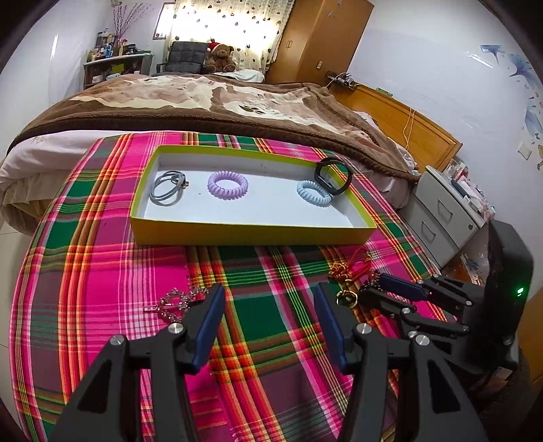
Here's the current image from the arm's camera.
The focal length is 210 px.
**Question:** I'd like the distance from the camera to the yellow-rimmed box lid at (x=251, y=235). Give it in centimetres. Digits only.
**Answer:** 19.2

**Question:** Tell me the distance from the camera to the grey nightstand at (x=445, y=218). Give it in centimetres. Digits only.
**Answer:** 69.1

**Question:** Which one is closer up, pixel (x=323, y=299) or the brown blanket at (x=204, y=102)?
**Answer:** pixel (x=323, y=299)

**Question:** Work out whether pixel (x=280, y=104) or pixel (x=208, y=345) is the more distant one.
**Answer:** pixel (x=280, y=104)

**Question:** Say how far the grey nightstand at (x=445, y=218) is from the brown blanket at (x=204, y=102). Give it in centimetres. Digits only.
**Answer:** 117.0

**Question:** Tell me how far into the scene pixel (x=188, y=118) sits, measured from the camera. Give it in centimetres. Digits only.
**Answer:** 44.4

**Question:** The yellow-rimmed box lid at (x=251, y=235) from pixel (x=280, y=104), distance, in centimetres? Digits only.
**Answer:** 121.9

